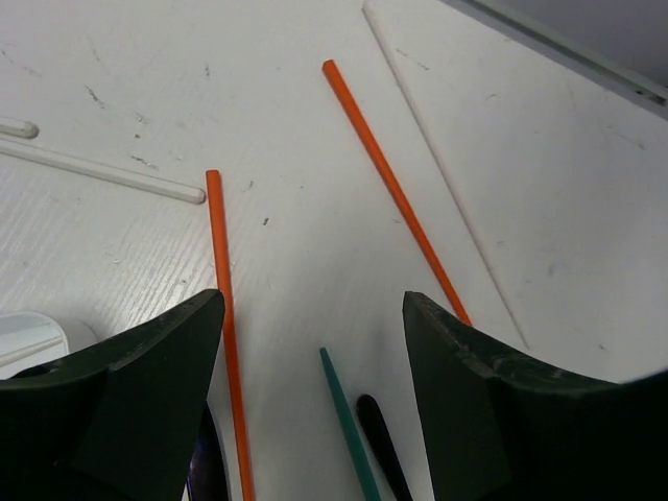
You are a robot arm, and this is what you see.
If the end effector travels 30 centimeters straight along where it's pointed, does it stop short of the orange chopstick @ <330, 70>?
No
